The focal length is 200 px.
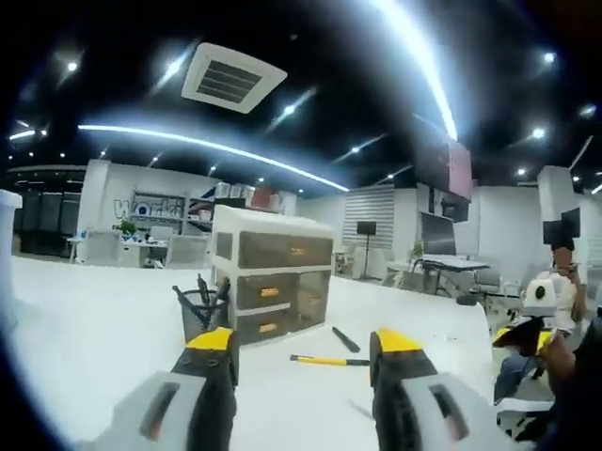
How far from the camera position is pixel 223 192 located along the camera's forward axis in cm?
477.1

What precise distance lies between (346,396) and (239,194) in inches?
212.95

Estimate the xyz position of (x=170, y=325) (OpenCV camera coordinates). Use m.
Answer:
(-0.283, 0.183, 0.318)

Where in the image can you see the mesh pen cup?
(199, 318)

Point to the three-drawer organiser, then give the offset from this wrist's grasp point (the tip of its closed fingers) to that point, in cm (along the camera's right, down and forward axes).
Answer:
[271, 285], offset (-5.6, 3.0, 20.9)

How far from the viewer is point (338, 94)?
6.733 feet

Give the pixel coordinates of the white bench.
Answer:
[86, 330]

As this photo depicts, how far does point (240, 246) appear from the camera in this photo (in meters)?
0.293

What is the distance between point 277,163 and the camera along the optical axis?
161.08 inches

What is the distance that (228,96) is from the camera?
1.670 m

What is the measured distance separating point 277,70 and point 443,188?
1692mm

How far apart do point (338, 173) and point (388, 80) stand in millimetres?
3110

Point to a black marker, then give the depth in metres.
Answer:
(345, 339), 0.355 metres

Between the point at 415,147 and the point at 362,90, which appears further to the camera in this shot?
the point at 362,90

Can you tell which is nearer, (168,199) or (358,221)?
(168,199)

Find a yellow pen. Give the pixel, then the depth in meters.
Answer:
(327, 360), 0.282 meters

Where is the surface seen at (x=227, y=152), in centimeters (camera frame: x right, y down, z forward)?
(-170.7, -188.4, 382.7)

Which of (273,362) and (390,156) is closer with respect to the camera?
(273,362)

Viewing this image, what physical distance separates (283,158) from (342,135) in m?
1.489

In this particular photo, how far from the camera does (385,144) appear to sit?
3.133 metres

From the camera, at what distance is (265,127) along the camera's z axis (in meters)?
2.911

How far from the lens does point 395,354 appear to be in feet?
0.241
